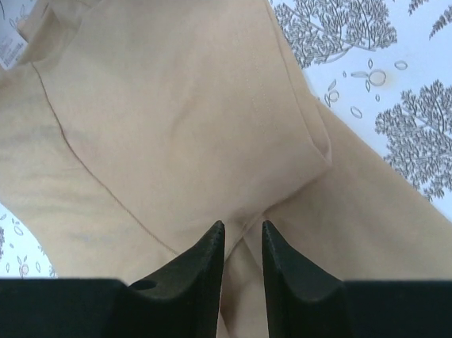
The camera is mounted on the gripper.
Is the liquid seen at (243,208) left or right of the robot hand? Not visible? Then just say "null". null
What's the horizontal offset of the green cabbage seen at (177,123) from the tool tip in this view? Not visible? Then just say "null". null
